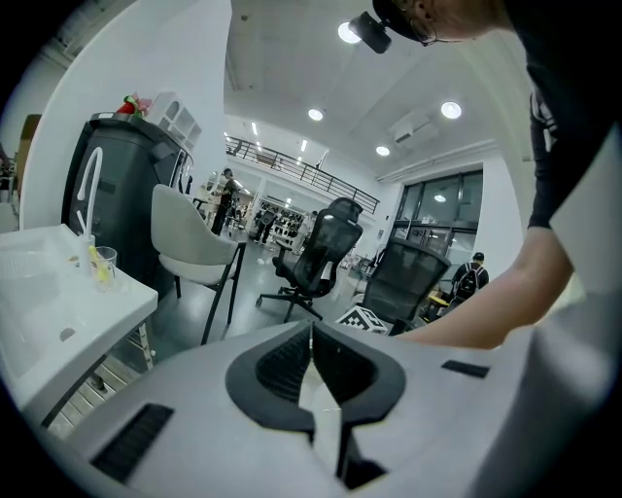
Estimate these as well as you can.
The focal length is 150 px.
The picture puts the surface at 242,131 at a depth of 5.64 m.
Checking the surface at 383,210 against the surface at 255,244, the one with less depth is the surface at 255,244.
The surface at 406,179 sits 5.09 m from the camera.
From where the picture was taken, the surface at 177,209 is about 0.40 m away.
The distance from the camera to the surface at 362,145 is 5.58 m.
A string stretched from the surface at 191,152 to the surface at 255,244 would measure 2.77 m.
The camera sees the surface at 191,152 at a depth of 1.86 m.
